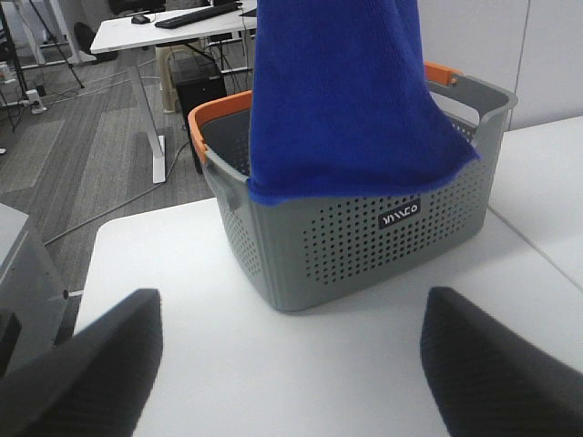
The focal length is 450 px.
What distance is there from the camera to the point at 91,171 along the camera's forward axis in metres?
2.200

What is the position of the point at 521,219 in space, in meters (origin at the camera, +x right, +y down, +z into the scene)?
(0.318, 0.024, 0.635)

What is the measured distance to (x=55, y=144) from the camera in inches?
98.65

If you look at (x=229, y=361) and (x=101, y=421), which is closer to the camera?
(x=101, y=421)

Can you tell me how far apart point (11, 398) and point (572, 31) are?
944 millimetres

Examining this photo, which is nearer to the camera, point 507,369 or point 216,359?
point 507,369

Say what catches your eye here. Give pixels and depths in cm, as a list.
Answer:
- towel [346, 101]: 38.9 cm
- grey perforated basket [364, 247]: 51.8 cm

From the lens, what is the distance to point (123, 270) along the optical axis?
638 millimetres

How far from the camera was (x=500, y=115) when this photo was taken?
522 mm

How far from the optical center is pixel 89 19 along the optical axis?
12.108ft

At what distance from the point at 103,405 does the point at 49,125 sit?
304.0cm

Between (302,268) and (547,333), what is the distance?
10.35 inches

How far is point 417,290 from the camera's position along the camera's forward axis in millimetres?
548

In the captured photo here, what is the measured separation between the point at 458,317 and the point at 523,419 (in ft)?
0.087

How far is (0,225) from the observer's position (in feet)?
3.873

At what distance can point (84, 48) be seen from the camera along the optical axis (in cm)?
367.5

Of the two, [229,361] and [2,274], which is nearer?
[229,361]

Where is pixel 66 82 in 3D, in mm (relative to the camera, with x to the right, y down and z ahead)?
(-1649, -881, 3363)
